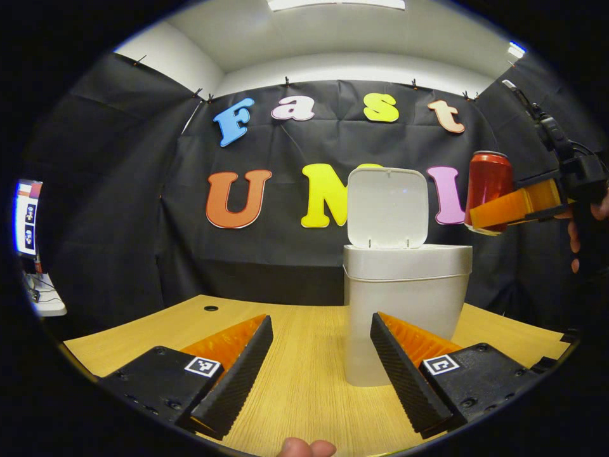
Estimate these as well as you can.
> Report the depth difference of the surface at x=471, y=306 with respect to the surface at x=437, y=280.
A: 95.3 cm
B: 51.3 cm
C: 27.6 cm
C
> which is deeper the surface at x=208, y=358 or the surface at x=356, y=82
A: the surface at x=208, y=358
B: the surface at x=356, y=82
B
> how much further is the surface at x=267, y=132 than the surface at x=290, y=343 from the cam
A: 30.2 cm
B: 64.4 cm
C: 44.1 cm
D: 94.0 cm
C
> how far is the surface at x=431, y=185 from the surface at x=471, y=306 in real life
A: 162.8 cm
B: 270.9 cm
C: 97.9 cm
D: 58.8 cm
D
